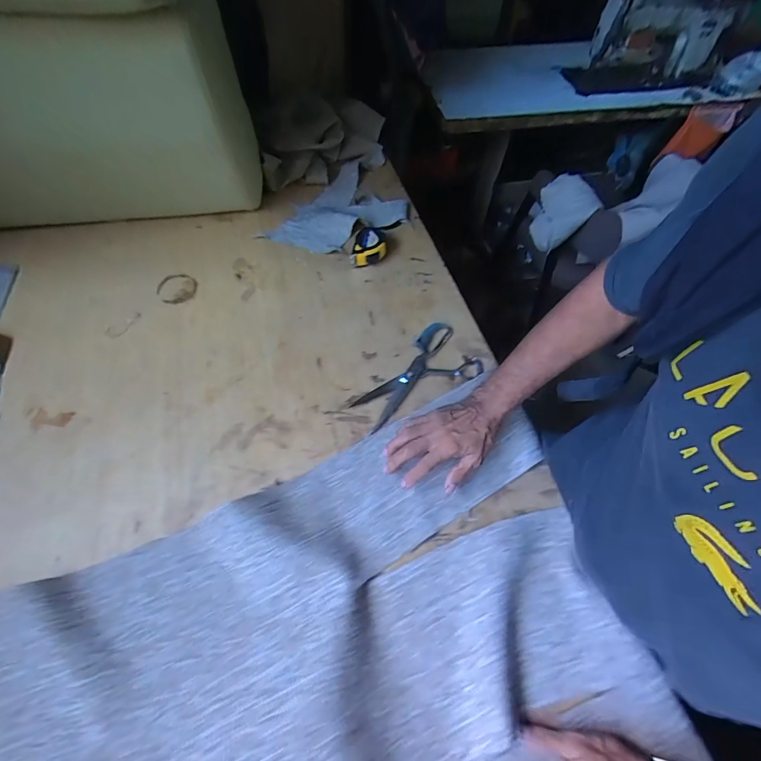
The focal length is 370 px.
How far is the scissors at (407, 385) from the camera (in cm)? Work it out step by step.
Opposite edges: (347, 408), (443, 323)
True size across the view ≈ 22.1 cm
Apparent size = √((443 − 347)² + (408 − 323)²) = 128 px
Depth = focal length × true size ÷ apparent size = 370 × 22.1 ÷ 128 = 63.9 cm
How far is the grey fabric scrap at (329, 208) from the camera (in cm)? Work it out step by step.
Opposite edges: (271, 240), (359, 161)
True size across the view ≈ 26.2 cm
Apparent size = √((359 − 271)² + (240 − 161)²) = 118 px
Depth = focal length × true size ÷ apparent size = 370 × 26.2 ÷ 118 = 82.2 cm
